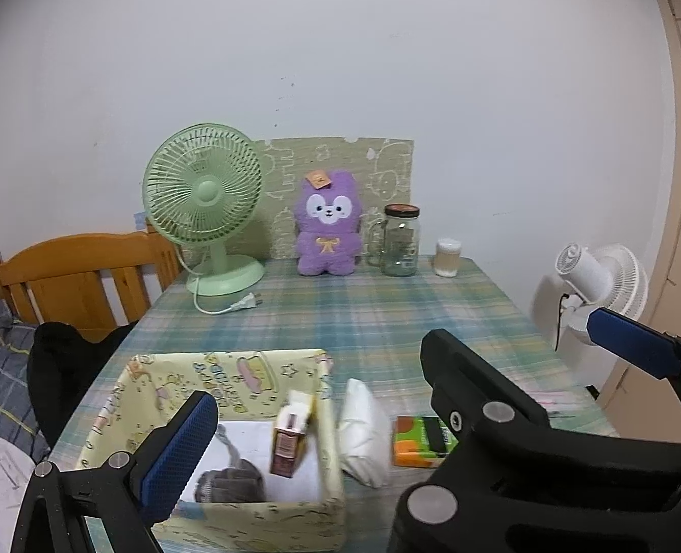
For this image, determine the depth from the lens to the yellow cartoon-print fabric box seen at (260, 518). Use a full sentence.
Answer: The range from the camera to the yellow cartoon-print fabric box seen at (260, 518) is 5.3 inches.
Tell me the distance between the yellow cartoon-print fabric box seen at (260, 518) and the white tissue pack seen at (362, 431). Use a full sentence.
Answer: Measured point to point, the yellow cartoon-print fabric box seen at (260, 518) and the white tissue pack seen at (362, 431) are 4.3 inches apart.
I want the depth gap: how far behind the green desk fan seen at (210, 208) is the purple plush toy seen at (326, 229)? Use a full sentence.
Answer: Along the optical axis, the purple plush toy seen at (326, 229) lies beyond the green desk fan seen at (210, 208) by 5.6 inches.
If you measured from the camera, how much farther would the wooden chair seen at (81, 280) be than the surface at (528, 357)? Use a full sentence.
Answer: The difference in camera distance, the wooden chair seen at (81, 280) minus the surface at (528, 357), is 11.8 inches.
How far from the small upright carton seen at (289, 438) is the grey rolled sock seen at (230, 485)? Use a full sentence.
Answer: As the crow flies, the grey rolled sock seen at (230, 485) to the small upright carton seen at (289, 438) is 2.5 inches.
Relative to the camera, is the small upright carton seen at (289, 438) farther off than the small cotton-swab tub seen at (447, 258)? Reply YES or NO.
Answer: NO
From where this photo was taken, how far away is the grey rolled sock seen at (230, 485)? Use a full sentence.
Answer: The grey rolled sock seen at (230, 485) lies at roughly 7.6 inches from the camera.
